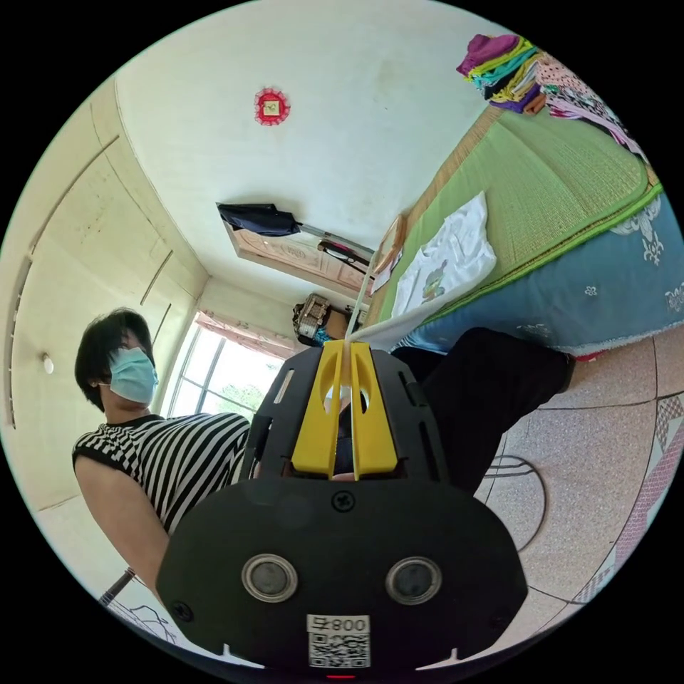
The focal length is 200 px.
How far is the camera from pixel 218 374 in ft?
12.761

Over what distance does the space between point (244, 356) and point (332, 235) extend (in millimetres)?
3205

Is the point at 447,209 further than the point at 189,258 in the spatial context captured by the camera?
No

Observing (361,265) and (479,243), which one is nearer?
(479,243)

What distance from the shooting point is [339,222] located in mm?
1741

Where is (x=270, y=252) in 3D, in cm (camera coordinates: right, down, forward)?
(-111.0, -142.2, 265.8)

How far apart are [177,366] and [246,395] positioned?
1830 millimetres

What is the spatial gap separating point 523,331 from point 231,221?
8.708ft

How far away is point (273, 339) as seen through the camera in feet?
12.600

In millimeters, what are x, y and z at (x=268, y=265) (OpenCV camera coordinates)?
(-1204, -1310, 2877)

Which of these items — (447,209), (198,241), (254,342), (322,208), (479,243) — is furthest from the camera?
(254,342)

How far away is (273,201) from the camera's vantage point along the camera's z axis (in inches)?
63.94

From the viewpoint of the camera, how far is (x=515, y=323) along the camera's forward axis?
1.401ft

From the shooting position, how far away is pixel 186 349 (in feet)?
12.184

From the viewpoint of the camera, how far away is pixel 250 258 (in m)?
2.820

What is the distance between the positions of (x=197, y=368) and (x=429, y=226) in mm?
4957

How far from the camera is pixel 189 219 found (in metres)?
2.008

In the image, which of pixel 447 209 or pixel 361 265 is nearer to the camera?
pixel 447 209

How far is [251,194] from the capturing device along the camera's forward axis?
5.098ft

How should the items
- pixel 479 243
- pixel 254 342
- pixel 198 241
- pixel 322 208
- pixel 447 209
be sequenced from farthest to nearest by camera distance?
pixel 254 342, pixel 198 241, pixel 322 208, pixel 447 209, pixel 479 243

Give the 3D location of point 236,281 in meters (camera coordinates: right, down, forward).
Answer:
(-2.303, -1.402, 3.729)

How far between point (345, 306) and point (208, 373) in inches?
132.60

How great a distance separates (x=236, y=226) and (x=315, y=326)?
75.05 inches
